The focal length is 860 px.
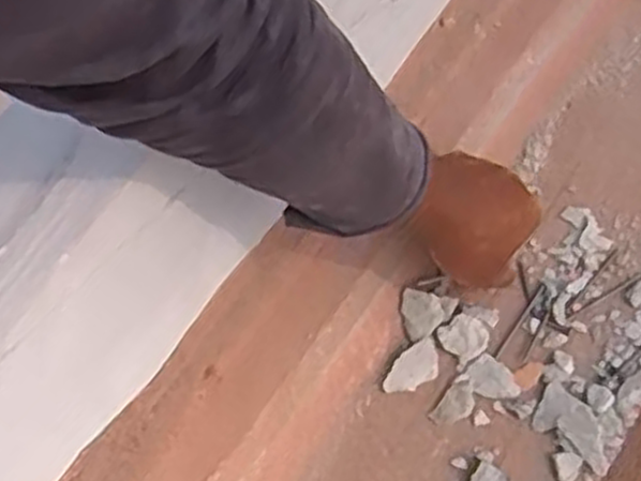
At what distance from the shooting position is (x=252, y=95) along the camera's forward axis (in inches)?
14.62

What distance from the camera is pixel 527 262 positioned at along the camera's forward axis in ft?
2.29

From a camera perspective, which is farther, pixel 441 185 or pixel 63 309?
pixel 441 185

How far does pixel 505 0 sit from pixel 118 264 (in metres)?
0.48

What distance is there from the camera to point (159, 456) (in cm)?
60.8

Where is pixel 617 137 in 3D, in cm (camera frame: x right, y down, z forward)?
(26.6, -9.2, 75.0)

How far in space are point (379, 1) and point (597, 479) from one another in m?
0.39

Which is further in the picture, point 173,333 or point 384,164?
point 173,333

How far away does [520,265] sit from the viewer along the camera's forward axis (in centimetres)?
69.6

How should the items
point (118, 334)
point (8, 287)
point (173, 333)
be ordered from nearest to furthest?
point (8, 287) < point (118, 334) < point (173, 333)

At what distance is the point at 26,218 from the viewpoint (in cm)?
45.8

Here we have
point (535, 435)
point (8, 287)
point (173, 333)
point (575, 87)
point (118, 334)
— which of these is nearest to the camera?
point (8, 287)

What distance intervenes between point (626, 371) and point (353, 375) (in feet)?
0.69

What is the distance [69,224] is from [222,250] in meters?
0.14

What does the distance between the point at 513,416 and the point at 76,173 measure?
1.206 ft

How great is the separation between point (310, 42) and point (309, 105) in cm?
3.0

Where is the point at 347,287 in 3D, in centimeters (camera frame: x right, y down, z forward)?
(2.2, 3.7, 67.4)

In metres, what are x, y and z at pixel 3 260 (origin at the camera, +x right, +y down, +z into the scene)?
(-0.161, 0.010, 0.446)

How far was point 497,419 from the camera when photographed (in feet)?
2.10

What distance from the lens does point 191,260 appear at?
552 mm

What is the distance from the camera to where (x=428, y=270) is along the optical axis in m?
0.69

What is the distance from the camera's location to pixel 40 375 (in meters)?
0.46
